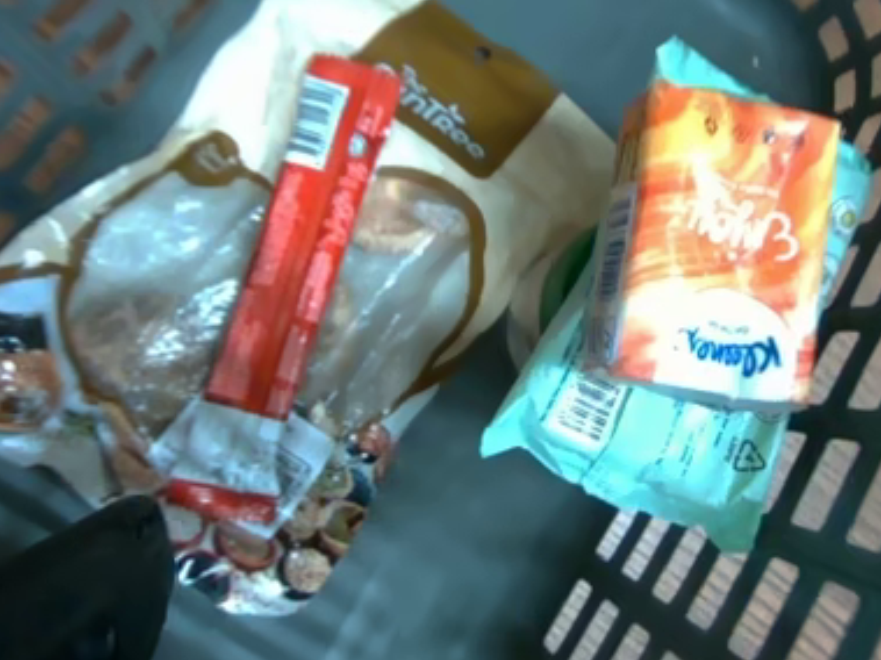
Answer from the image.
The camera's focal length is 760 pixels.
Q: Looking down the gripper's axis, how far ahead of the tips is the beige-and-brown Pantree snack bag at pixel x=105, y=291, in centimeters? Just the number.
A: 14.7
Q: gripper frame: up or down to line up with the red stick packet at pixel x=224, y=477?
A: down
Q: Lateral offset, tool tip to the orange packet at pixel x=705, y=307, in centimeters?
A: right 3.7
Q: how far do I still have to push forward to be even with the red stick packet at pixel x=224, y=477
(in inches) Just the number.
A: 4.5
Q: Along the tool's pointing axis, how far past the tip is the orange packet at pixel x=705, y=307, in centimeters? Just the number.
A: 8.9
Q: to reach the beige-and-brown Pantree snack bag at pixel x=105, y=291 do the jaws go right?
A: no
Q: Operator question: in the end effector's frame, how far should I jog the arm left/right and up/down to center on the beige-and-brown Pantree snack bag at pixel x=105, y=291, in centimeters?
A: left 14.7; down 4.2
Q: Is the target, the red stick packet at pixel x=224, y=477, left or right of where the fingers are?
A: left
